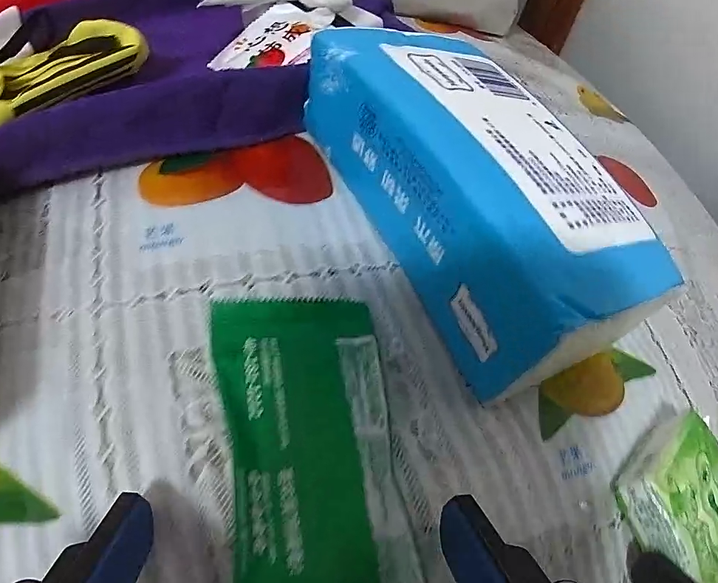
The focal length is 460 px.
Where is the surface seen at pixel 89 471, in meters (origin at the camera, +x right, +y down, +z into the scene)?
(-0.076, 0.049, 0.104)

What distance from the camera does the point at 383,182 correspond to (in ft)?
0.543

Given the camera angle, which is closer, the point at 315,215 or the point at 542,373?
the point at 542,373

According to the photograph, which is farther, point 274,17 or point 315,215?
point 274,17

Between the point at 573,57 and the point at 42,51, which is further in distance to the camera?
the point at 573,57

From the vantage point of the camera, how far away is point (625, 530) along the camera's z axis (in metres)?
0.132

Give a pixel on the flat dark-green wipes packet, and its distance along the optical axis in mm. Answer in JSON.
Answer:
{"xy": [323, 505], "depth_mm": 115}

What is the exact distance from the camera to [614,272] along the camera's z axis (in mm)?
121

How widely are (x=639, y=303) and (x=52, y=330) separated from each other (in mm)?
189

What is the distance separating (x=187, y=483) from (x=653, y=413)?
0.624 ft

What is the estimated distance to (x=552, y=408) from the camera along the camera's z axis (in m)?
0.155

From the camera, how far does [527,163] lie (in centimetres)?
13.9

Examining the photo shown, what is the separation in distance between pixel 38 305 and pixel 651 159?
1.522 feet

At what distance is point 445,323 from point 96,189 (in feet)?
0.495

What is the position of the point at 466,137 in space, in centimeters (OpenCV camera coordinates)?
(3.5, -5.0, 13.8)

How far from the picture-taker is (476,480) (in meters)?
0.130

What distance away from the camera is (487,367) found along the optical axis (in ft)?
0.450

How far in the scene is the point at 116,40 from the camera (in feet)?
0.627
